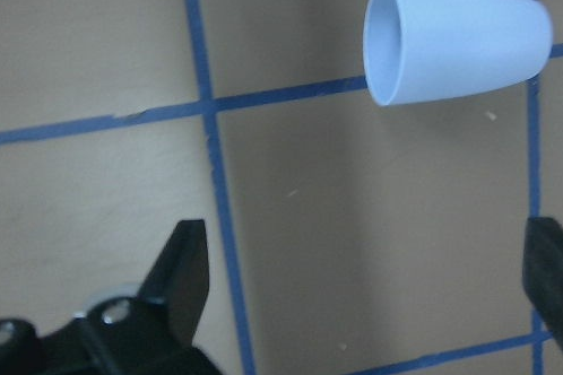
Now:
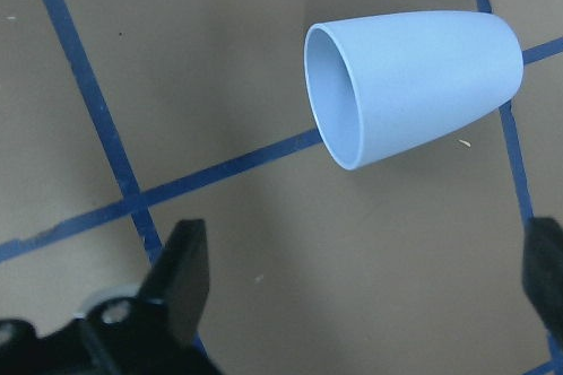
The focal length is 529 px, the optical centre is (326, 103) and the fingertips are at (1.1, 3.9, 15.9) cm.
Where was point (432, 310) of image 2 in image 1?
[434, 260]
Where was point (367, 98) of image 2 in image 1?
[412, 49]
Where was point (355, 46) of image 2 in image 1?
[411, 3]
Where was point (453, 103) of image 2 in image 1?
[482, 65]
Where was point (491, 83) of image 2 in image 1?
[519, 58]
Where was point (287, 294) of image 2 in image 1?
[314, 213]
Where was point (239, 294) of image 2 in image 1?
[274, 203]
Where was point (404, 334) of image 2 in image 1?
[405, 277]
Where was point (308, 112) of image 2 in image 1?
[361, 58]
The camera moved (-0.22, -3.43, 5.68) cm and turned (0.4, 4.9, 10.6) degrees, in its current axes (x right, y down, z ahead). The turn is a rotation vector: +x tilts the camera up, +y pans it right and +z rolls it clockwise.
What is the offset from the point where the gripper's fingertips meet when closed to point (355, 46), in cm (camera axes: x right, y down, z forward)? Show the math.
In image 1: (411, 3)
Lens distortion: small
Without the rotation = (411, 3) rotated by (-0.4, -4.9, -10.6) degrees = (346, -2)
Parallax in y = -2 - 46 = -48 px
Pixels from centre = -2 - 103 = -105 px
Depth = (focal length · move down - pixels from centre · move ahead) / parallax = (529 · (-3.43) - (-105) · 5.68) / (-48) = (-1814.47 - (-596.4)) / (-48) = -1218.07 / (-48) = 25.4 cm
Right of the camera = (x - centre x) · depth / focal length = (355 - 326) · 25.4 / 529 = 1.4 cm
Down from the camera = (y - centre y) · depth / focal length = (46 - 103) · 25.4 / 529 = -2.7 cm
From the fingertips = (right, down, depth) - fingertips = (1.4, -2.7, 25.4) - (1.1, 3.9, 15.9) = (0.3, -6.6, 9.5) cm
Between the fingers? no
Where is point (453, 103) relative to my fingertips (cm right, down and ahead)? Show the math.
In image 1: (482, 65)
Lens distortion: small
Without the rotation = (482, 65) rotated by (-0.4, -4.9, -10.6) degrees = (425, 46)
Parallax in y = 46 - 103 = -57 px
Pixels from centre = 46 - 103 = -57 px
Depth = (focal length · move down - pixels from centre · move ahead) / parallax = (529 · (-3.43) - (-57) · 5.68) / (-57) = (-1814.47 - (-323.76)) / (-57) = -1490.71 / (-57) = 26.2 cm
Right of the camera = (x - centre x) · depth / focal length = (453 - 326) · 26.2 / 529 = 6.3 cm
Down from the camera = (y - centre y) · depth / focal length = (103 - 103) · 26.2 / 529 = 0.0 cm
From the fingertips = (right, down, depth) - fingertips = (6.3, 0.0, 26.2) - (1.1, 3.9, 15.9) = (5.2, -3.9, 10.3) cm
Between the fingers? no
